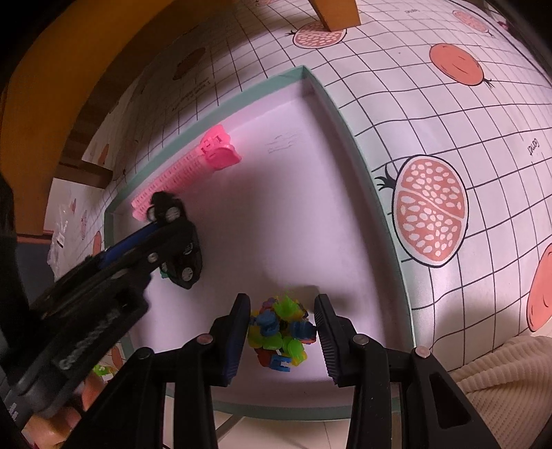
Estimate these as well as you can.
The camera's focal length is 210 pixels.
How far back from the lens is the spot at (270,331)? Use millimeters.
Approximately 105 millimeters.
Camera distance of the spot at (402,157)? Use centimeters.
Approximately 11.1 centimeters.
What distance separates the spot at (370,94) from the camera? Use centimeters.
Estimated at 12.0 centimeters.
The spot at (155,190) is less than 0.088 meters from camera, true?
No.
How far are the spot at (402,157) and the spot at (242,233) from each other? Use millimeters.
The distance is about 124 millimeters.
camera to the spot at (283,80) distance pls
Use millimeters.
Looks like 124 millimeters.
